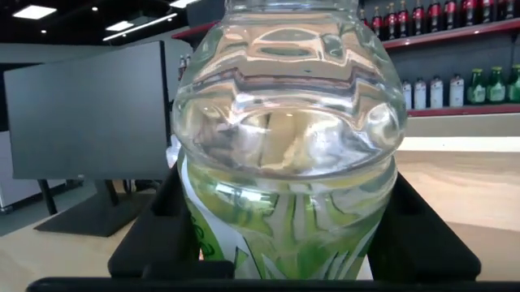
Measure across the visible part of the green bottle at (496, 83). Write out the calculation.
Actual span ≈ 21.5 cm
Edge pixels: (496, 66), (496, 103)
Apparent span = 103 - 66 = 37 px
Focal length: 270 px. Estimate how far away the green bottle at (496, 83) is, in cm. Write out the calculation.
Distance = focal length · actual span / apparent span = 270 · 21.5 / 37 = 156.9 cm
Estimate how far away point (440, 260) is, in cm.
6.6
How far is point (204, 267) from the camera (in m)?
0.063
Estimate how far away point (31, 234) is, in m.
0.643
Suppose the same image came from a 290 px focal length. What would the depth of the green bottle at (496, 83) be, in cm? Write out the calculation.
Distance = focal length · actual span / apparent span = 290 · 21.5 / 37 = 168.5 cm
